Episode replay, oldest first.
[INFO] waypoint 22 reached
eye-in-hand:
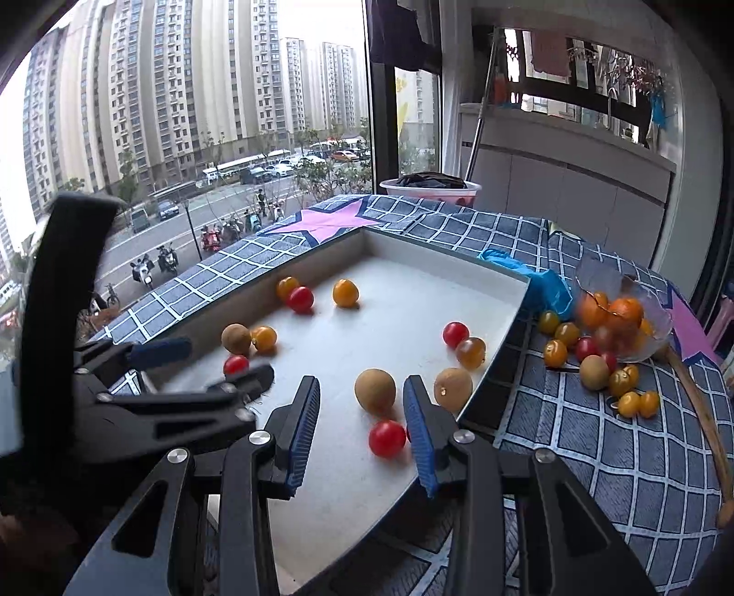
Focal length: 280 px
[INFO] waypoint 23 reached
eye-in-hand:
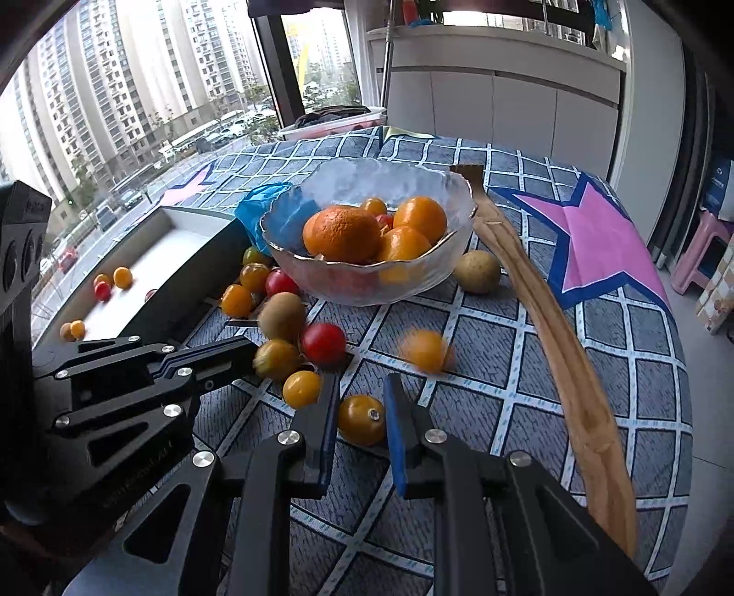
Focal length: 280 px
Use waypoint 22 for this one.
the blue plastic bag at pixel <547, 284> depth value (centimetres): 21
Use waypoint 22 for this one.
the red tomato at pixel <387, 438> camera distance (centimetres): 14
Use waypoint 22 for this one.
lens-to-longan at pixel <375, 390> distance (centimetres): 16
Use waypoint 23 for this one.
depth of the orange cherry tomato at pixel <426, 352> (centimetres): 12
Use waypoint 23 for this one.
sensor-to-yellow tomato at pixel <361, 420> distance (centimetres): 11
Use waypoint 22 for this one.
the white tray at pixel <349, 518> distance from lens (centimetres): 12
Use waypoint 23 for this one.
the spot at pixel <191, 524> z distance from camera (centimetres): 4
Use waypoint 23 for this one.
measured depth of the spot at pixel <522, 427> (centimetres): 11
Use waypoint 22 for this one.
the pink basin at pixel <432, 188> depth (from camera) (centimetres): 84
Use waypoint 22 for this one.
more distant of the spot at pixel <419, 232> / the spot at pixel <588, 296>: spot at pixel <419, 232>
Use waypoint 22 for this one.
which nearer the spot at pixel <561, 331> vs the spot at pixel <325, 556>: spot at pixel <325, 556>
